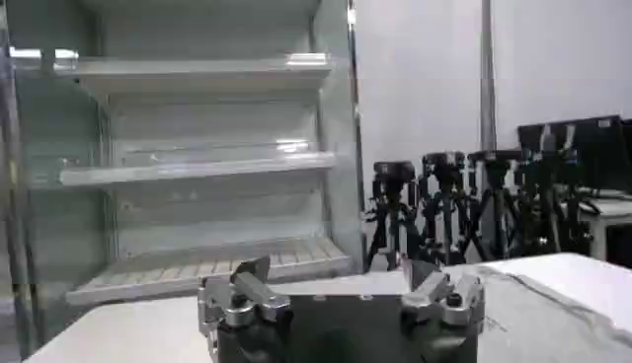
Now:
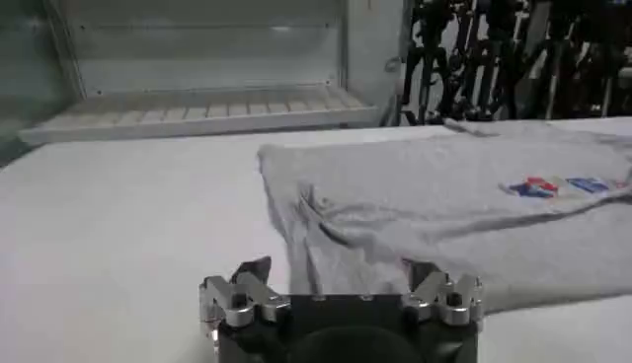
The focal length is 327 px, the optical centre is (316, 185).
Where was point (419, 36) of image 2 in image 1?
[384, 194]
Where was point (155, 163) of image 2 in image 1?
[170, 319]
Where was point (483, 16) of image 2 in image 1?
[432, 176]
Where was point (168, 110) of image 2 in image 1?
[183, 268]
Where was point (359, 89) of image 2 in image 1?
[340, 240]
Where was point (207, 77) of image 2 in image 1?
[217, 236]
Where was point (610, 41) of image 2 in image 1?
[543, 185]
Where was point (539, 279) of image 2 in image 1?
out of view
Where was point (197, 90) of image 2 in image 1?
[208, 247]
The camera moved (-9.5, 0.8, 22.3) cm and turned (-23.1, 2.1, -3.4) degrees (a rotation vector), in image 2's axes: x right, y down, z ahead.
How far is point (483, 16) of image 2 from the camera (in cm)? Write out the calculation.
Match in image 1: (432, 176)
Lens distortion: small
Without the rotation = (432, 176) rotated by (23.1, -2.1, 3.4) degrees = (433, 43)
Shift in x = 433 - 483 = -50 px
Pixels from centre = 433 - 316 = 117 px
Depth = (focal length * move right - pixels from centre * move ahead) / shift = (327 * (-9.5) - 117 * 22.3) / (-50) = (-3106.5 - 2609.1) / (-50) = -5715.6 / (-50) = 114.3 cm
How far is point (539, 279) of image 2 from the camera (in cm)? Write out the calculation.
Match in image 1: out of view, so can't triangulate
Depth ~ 24.6 cm
